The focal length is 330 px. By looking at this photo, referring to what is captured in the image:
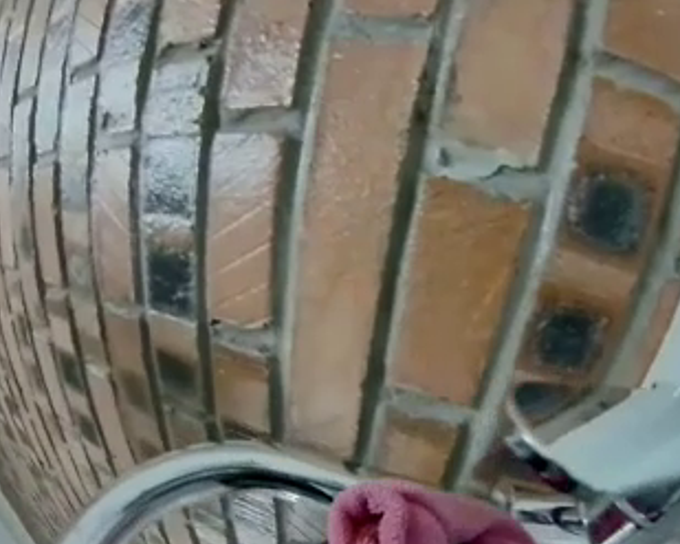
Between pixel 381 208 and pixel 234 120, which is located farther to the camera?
pixel 234 120

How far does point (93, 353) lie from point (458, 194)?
1.110ft

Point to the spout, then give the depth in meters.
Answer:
(161, 496), 0.102 meters

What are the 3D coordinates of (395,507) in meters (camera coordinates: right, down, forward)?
(0.013, 0.062, 0.072)

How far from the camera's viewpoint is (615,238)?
0.408 ft

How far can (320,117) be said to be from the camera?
173 mm

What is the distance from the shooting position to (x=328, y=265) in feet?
0.596

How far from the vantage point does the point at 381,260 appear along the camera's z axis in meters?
0.170

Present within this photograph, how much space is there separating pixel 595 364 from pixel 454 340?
0.074 meters

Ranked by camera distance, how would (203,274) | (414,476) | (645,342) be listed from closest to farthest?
(645,342)
(414,476)
(203,274)

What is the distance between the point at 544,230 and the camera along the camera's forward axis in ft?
0.452

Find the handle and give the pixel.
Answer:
(645,474)

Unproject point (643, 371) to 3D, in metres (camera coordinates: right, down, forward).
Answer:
(0.150, 0.039, 0.120)

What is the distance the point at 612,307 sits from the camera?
126 mm

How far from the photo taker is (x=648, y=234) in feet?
0.386

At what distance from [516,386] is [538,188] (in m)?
0.098

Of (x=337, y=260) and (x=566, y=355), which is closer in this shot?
(x=566, y=355)

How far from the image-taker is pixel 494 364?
153 mm

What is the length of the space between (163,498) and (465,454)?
15.9cm
